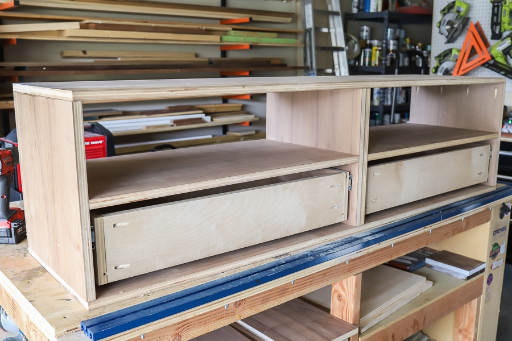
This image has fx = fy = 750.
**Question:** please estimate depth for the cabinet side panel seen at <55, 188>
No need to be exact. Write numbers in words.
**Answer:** One hundred ninety centimetres.

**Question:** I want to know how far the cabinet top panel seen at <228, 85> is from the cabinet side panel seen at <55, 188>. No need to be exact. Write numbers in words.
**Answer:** Fifty-two centimetres.

